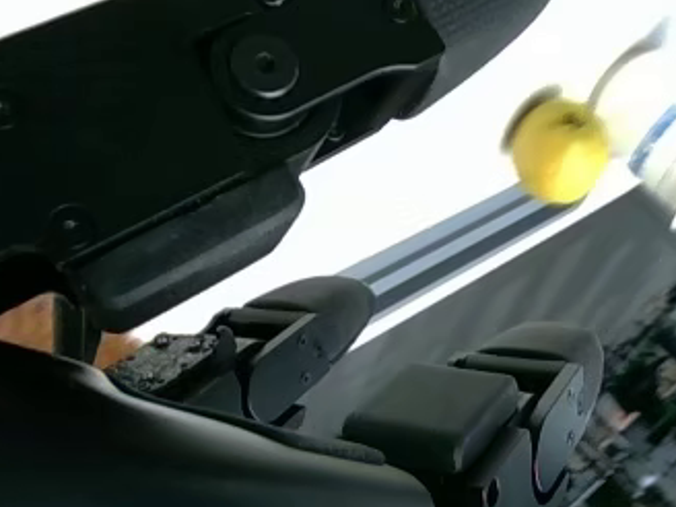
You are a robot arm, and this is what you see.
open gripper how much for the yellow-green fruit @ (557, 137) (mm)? 55 millimetres
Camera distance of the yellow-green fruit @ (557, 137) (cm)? 47.0 centimetres
